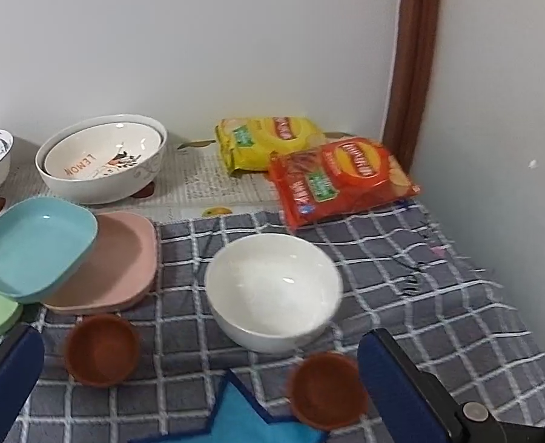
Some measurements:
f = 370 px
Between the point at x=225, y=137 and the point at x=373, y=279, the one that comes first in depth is the point at x=373, y=279.
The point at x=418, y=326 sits 36.7 cm from the camera.
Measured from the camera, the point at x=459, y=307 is 38.7 cm away.
